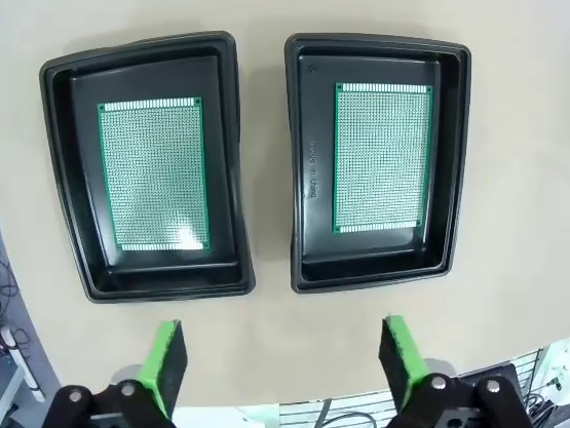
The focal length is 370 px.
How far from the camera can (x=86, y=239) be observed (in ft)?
0.854

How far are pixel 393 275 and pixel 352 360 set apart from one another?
12.5 cm

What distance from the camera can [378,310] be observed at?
1.119 feet

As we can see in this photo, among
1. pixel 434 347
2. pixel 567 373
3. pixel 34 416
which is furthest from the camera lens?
pixel 34 416

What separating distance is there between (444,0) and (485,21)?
43mm

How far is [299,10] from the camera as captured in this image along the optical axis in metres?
0.237

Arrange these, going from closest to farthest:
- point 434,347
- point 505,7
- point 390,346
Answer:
point 390,346
point 505,7
point 434,347

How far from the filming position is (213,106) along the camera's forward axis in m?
0.254

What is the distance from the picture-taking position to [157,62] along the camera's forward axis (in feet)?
0.771

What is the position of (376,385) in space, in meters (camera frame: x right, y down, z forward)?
(0.104, 0.195, 0.383)

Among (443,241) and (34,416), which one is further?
(34,416)

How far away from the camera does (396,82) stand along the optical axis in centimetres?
26.3

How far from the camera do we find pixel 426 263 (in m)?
0.301

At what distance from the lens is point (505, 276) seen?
0.349 meters

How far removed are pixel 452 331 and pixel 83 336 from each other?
388 mm

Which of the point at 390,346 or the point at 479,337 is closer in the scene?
the point at 390,346

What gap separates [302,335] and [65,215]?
23.5cm

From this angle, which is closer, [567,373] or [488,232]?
[488,232]

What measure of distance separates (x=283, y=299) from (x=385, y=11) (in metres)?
0.253

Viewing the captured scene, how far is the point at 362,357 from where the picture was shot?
0.363m

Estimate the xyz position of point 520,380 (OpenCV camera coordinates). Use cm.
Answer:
(50.6, 35.7, 62.5)

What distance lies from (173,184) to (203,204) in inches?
1.13

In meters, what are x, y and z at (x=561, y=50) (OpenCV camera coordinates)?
(0.270, -0.159, 0.263)
